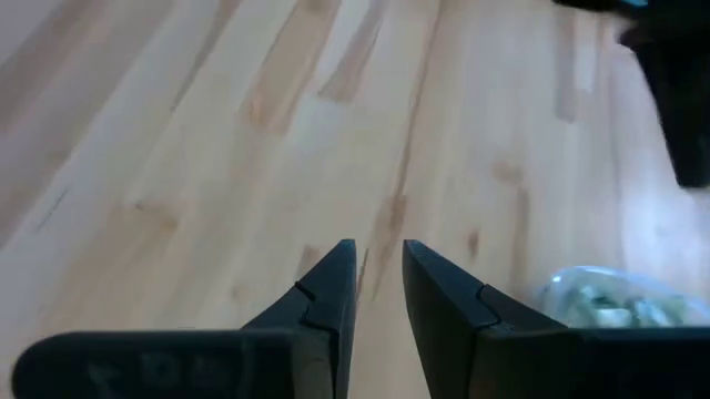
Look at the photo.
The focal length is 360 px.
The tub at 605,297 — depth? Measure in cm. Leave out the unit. 25
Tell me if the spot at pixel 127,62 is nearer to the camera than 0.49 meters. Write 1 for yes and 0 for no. 1
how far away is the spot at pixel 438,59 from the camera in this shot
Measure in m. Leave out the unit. 0.36
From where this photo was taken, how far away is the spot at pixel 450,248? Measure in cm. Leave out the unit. 29
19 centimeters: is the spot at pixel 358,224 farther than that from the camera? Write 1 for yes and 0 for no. 1
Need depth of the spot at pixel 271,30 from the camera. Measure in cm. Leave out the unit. 33
